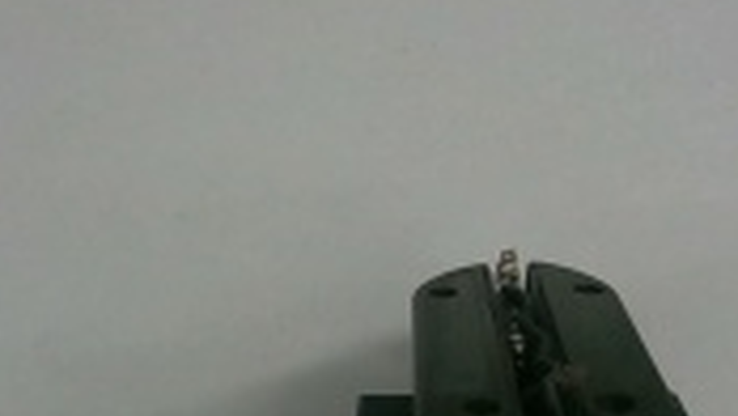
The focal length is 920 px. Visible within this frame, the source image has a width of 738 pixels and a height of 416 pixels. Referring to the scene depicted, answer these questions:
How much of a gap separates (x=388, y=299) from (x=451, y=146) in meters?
0.034

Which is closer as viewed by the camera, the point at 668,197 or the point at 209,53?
the point at 668,197

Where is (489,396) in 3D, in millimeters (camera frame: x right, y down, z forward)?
(11, 16, 78)

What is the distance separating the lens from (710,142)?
164mm

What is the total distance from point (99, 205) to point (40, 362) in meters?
0.030

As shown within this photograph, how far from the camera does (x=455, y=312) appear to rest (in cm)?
9.7

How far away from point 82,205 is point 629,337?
101 millimetres

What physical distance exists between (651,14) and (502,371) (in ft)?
0.400

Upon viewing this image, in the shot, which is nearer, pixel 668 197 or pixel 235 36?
pixel 668 197

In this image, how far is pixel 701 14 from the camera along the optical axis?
184mm

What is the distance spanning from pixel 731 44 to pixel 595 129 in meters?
0.037

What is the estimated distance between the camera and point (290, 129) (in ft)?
0.546

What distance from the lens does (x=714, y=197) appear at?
157 mm

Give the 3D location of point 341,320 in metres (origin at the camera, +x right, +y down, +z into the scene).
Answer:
(-0.004, 0.018, 0.143)

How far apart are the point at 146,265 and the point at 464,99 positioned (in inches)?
2.52

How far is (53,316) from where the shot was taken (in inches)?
5.66

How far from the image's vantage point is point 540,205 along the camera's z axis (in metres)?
0.156

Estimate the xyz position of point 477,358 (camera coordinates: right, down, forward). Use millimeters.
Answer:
(10, 14, 86)

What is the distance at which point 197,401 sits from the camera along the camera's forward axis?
0.135 m

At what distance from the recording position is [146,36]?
0.593 ft
